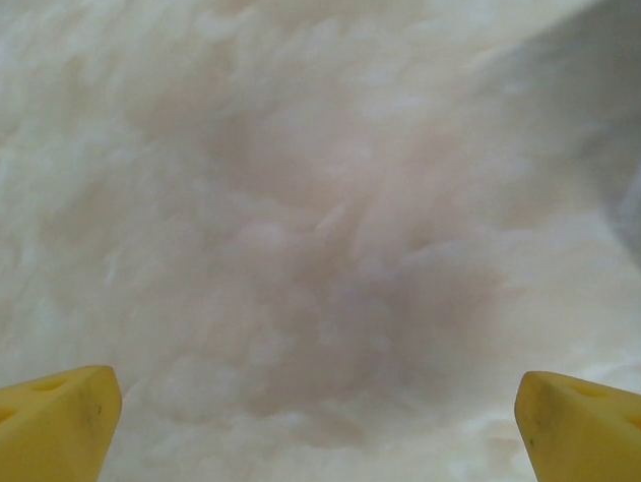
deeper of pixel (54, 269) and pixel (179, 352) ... Pixel (54, 269)
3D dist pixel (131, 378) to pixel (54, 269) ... 78 mm
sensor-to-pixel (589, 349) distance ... 139 mm
